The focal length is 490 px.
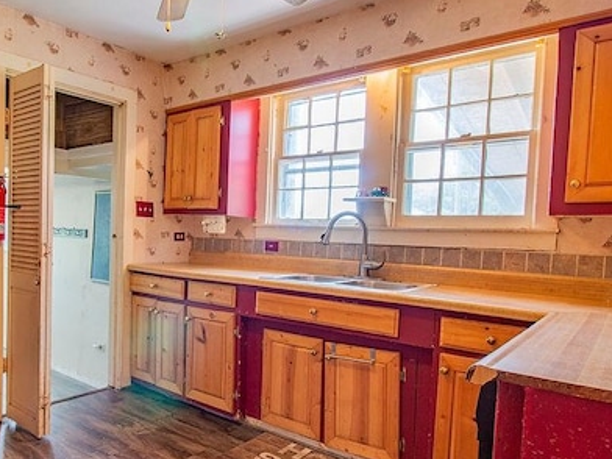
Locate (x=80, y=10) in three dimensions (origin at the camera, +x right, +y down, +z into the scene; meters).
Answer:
(-1.32, -1.28, 2.84)

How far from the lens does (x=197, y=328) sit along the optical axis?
9.72 feet

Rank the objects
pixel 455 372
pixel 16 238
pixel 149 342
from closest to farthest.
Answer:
pixel 455 372 < pixel 16 238 < pixel 149 342

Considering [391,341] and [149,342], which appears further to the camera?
[149,342]

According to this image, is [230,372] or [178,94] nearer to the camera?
[230,372]

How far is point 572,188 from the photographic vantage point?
2.15 meters

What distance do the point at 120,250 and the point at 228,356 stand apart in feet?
3.83

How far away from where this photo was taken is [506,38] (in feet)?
8.08

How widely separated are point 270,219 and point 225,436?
4.83 ft

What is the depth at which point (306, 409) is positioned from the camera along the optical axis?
2.54m

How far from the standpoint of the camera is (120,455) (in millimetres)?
2311

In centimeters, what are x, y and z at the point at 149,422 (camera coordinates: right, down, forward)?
(-93, 114, 275)

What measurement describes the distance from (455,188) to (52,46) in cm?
255

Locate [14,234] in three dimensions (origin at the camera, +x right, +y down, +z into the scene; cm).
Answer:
(-166, 3, 262)

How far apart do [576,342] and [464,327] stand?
2.17 feet

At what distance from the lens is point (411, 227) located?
2858mm

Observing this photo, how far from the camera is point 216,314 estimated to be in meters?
2.87

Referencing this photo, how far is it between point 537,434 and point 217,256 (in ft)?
9.37

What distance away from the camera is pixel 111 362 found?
332 centimetres

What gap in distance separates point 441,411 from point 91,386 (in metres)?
2.52

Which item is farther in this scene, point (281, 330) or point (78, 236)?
point (78, 236)

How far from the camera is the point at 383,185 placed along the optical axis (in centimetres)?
292

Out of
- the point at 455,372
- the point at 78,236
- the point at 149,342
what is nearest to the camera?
the point at 455,372
